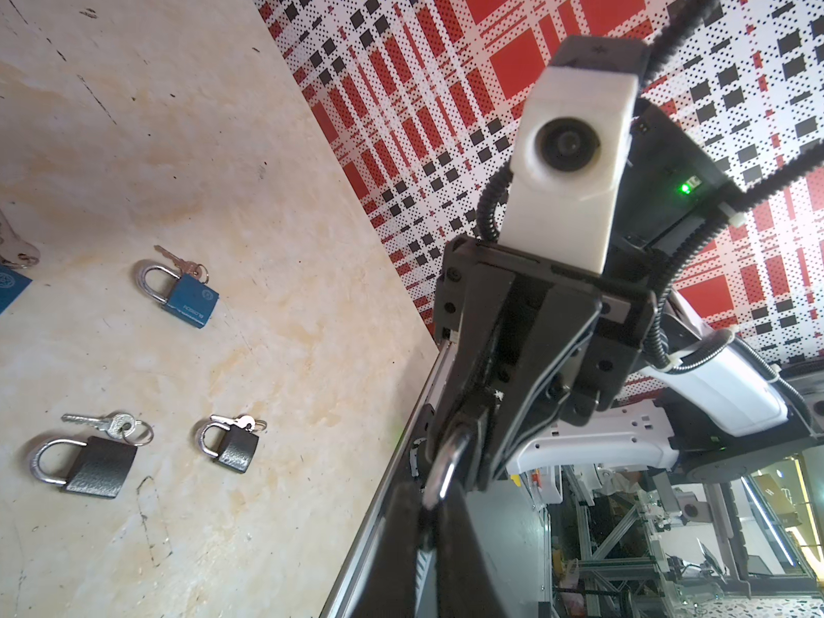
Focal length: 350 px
Give me the position of the small key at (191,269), taking the gripper's closed fingertip point as the reference, in m along the camera axes (x forward, y right, z up).
0.240, -0.226, 0.084

From the gripper's fingertips, what is the position of the big blue padlock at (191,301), in m? Axes: x forward, y right, z up.
0.217, -0.211, 0.054

